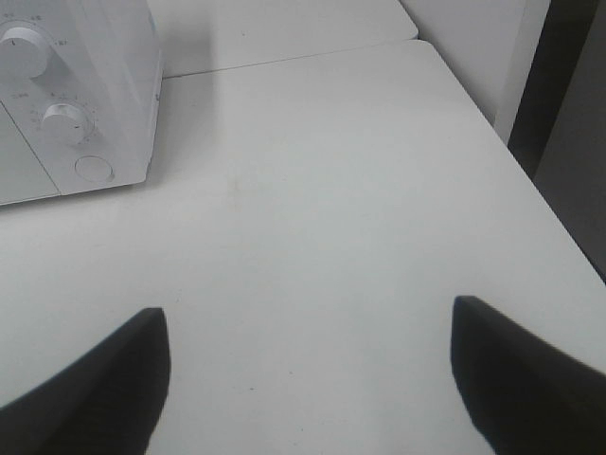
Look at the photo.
the boxy white microwave oven camera range	0.417m.
the boxy white microwave oven offset above or below gripper aim (wrist camera)	Up: 0.045m.
the boxy white microwave oven lateral offset from jaws	Left: 0.187m.
